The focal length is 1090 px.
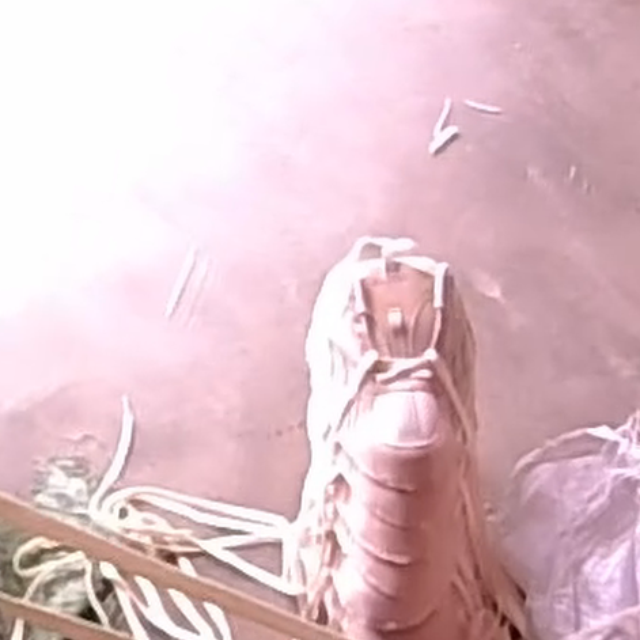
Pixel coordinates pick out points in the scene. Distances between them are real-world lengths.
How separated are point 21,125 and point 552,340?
794mm

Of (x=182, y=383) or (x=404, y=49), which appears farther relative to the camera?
(x=404, y=49)

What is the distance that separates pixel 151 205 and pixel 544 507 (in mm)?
655

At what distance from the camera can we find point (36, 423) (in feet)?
3.961

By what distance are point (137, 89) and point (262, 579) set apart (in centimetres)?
79.4

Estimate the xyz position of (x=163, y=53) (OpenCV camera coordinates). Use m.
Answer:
(-0.232, -0.398, 1.620)

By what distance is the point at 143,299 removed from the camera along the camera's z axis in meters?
1.312

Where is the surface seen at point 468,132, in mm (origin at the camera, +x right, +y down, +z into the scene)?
(202, -257, 1461)

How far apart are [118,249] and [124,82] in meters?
0.330

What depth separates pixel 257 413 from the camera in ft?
3.908

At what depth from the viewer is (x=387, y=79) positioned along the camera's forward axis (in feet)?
4.977

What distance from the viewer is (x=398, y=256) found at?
38.73 inches

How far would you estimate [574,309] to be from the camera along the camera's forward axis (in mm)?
1322

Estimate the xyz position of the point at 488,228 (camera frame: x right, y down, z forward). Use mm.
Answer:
(212, -115, 1354)

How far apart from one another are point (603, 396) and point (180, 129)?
0.689m

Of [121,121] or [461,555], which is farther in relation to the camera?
[121,121]

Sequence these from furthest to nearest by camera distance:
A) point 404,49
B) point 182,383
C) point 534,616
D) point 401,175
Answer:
point 404,49, point 401,175, point 182,383, point 534,616

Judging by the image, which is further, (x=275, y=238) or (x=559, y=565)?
(x=275, y=238)

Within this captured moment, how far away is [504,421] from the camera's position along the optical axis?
1.193 meters

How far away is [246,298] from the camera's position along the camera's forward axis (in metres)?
1.296

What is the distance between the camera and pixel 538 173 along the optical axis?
1425mm

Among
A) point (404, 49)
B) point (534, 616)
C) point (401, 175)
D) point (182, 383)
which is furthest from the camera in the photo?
point (404, 49)

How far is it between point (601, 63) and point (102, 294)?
0.794 m
